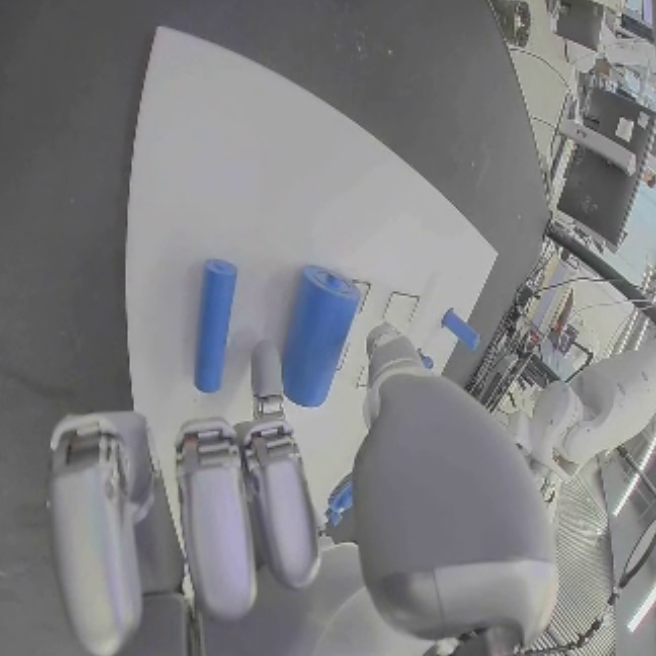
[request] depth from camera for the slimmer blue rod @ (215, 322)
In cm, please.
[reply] 11.3 cm
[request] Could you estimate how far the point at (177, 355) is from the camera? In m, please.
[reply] 0.120 m
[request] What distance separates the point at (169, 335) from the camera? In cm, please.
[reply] 11.4 cm
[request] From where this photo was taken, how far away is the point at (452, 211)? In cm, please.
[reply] 21.9 cm
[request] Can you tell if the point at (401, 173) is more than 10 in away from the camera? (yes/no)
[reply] no
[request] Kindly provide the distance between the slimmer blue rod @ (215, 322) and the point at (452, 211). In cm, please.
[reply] 20.4 cm
